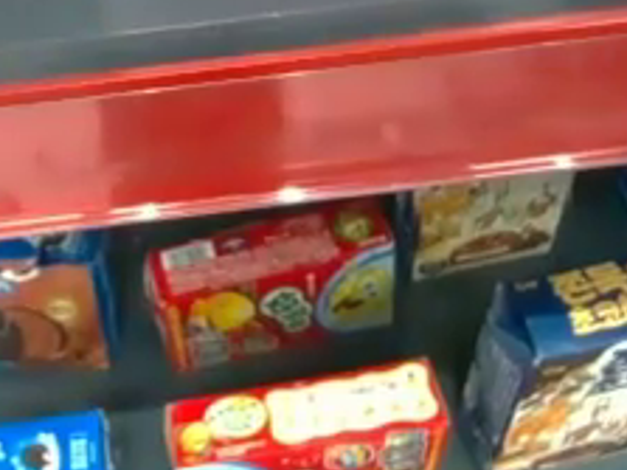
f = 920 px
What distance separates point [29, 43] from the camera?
around 8.1 in

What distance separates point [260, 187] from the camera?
around 9.0 in

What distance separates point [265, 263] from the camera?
around 20.1 in

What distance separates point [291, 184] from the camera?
around 9.0 in

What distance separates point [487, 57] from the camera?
around 8.6 in

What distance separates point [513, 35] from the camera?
around 8.6 in

